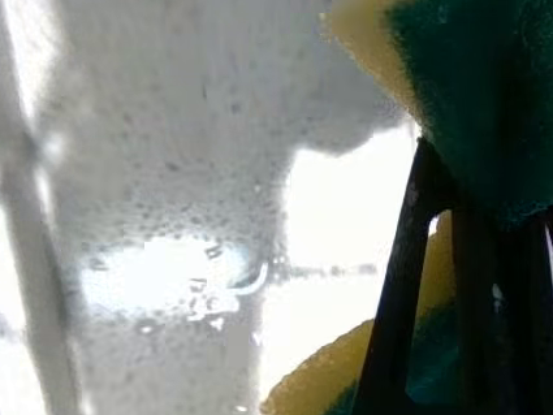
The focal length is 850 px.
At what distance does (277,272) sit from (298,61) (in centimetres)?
9.1

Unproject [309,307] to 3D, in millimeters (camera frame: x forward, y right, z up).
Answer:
(373, 15, -43)

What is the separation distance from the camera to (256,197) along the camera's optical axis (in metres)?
0.373

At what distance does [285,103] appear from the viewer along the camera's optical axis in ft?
1.212

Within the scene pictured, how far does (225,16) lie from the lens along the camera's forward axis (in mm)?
368

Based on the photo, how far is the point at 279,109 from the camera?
0.370 metres

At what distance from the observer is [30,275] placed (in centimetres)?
37.1

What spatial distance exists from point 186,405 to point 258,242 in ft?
0.248

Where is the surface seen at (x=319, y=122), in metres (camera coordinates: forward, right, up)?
(0.369, 0.019, 0.037)

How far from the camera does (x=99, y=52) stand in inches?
14.58

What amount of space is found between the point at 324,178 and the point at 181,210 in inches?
2.43

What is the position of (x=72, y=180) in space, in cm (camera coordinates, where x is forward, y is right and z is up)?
(37.1, -8.2, 1.2)

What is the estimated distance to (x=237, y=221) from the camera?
37.4 cm

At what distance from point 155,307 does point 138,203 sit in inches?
1.75

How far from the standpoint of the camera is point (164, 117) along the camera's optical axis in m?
0.371

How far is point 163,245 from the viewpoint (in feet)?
1.227
